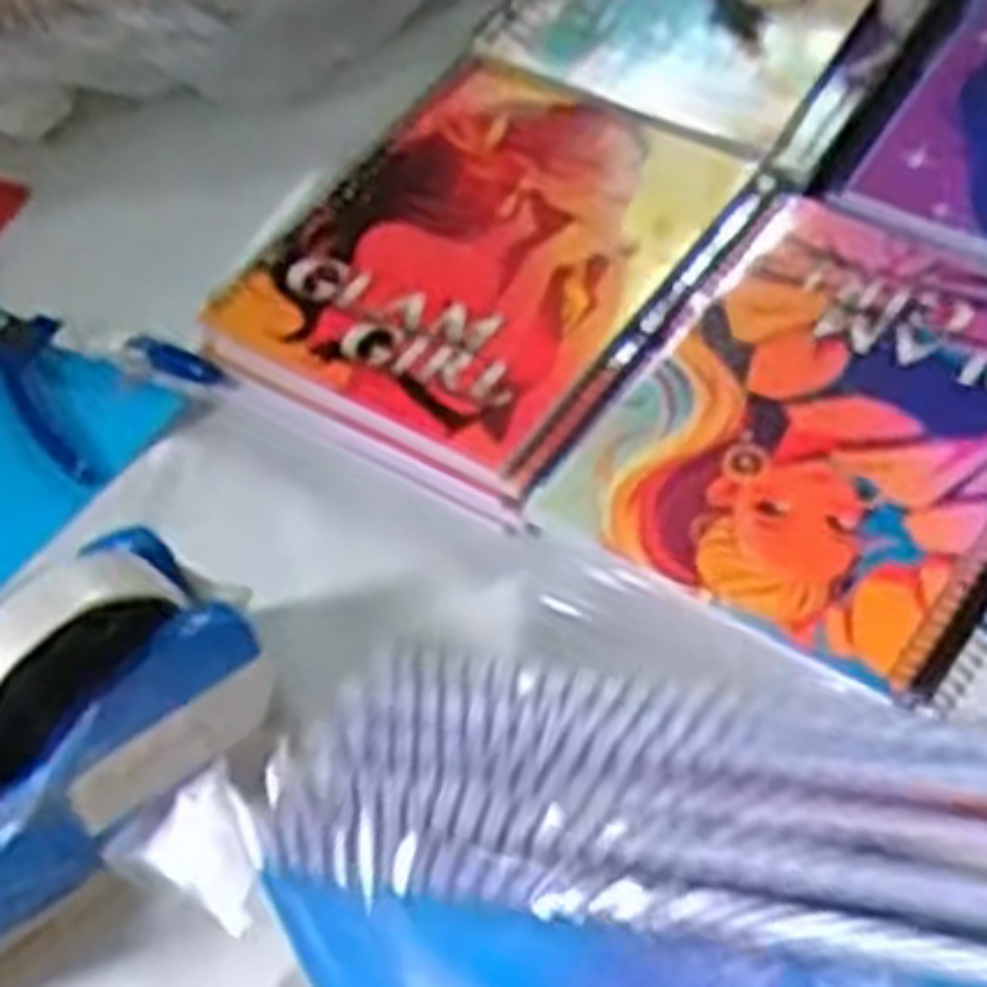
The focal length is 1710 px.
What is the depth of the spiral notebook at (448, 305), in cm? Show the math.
Edges: (208, 345), (757, 169)
Real size ≈ 23.6 cm
Apparent size = √((757 - 208)² + (345 - 169)²) = 577 px
Distance = focal length · real size / apparent size = 1710 · 23.6 / 577 = 69.9 cm
